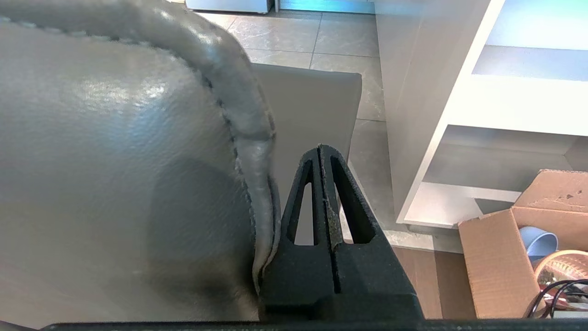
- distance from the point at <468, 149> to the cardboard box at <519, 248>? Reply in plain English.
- Going straight from the point at <468, 149> to the cardboard box at <519, 248> covers 44.4 cm.
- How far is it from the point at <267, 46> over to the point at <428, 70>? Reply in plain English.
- Straight-line distance, the point at <267, 46> to the point at <428, 70>: 131.3 cm.
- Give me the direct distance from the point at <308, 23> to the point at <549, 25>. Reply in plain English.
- The vector from the point at <308, 23> to the point at <549, 25> has a length of 159.2 cm.
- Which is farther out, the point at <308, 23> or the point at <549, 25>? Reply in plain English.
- Of the point at <308, 23> and the point at <549, 25>, the one sitting further away is the point at <308, 23>.
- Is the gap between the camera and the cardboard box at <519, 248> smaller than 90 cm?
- Yep.
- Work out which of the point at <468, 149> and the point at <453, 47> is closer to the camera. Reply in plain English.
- Comparing how far the point at <468, 149> and the point at <453, 47> are from the camera, the nearer is the point at <453, 47>.
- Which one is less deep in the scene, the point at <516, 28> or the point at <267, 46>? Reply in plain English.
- Comparing how far the point at <516, 28> and the point at <267, 46> are from the camera, the nearer is the point at <516, 28>.
